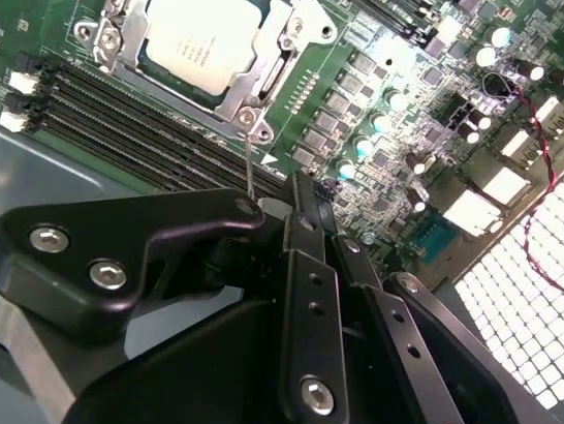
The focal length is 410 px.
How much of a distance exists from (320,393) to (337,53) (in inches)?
6.39

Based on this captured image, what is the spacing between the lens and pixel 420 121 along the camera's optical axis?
20.4 cm

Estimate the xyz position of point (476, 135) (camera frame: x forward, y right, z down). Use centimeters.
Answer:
(19.6, 9.3, -3.6)

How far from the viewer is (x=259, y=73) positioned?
187 millimetres

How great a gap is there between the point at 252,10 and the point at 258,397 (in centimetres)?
15.8

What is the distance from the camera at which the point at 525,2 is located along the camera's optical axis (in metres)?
0.18

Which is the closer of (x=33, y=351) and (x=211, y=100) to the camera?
(x=33, y=351)

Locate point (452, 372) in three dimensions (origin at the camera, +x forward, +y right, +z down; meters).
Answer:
(0.097, 0.041, 0.038)

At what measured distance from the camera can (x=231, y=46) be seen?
0.18 m

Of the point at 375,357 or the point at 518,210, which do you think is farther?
the point at 518,210

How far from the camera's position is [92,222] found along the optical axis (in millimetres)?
78

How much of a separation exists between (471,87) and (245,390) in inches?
7.27

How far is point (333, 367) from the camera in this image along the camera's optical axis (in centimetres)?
6.9

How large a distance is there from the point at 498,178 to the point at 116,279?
0.18 meters

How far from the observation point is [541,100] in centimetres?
18.7

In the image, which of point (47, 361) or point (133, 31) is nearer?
point (47, 361)

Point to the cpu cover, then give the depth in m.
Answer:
(278, 52), 0.183 m

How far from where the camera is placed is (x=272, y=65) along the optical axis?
7.33 inches
